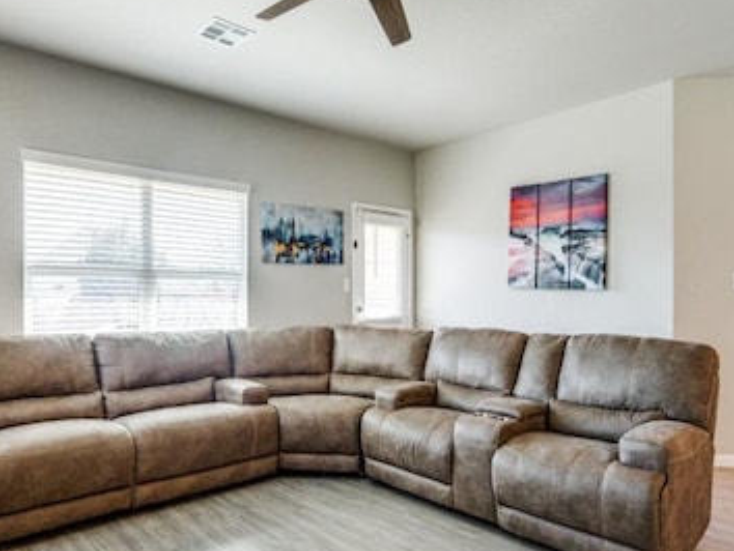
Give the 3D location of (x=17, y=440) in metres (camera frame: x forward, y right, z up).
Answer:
(2.60, -1.80, -0.85)

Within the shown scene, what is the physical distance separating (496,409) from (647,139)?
105 inches

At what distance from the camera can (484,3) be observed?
3.00 metres

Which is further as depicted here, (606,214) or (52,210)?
(606,214)

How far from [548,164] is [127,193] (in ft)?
11.7

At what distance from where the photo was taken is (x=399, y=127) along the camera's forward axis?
5.29 metres

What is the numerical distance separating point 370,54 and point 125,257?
229cm

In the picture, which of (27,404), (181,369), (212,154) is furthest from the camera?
(212,154)

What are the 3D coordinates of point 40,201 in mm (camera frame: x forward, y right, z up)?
(3514, -2218, 492)

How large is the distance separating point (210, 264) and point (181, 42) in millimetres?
1704

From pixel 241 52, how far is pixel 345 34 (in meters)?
0.74

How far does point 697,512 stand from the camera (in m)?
2.49

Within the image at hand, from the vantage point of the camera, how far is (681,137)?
418 cm

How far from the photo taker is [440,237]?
19.1 feet

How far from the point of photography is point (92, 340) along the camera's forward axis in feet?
11.4

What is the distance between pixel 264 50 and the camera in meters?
3.57

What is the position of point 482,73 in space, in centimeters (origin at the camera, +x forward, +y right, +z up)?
(399, 82, 146)

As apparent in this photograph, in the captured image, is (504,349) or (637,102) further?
(637,102)

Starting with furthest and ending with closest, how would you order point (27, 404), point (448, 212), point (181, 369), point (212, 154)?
point (448, 212), point (212, 154), point (181, 369), point (27, 404)

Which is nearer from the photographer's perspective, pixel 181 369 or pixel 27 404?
pixel 27 404

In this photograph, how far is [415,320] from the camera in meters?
6.06

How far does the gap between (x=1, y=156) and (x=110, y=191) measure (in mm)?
707

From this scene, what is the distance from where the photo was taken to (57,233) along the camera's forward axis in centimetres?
358
